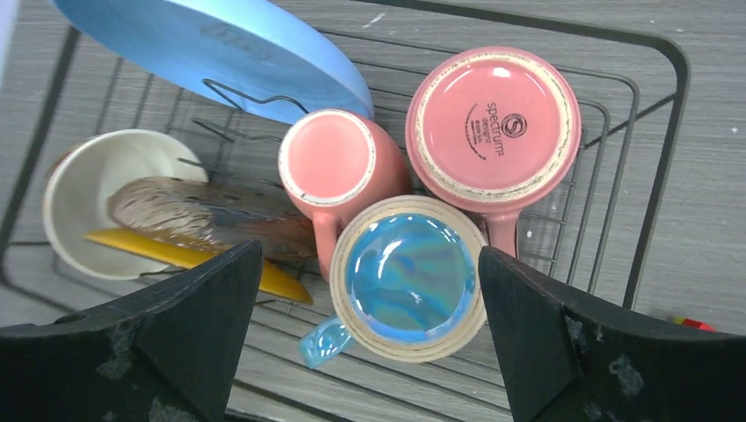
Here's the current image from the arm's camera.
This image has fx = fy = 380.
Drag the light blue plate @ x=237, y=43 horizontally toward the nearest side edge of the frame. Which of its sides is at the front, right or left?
left
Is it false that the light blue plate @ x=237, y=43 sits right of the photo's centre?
yes
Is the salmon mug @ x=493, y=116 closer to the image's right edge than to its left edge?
yes
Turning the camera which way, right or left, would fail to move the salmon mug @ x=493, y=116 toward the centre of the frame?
left
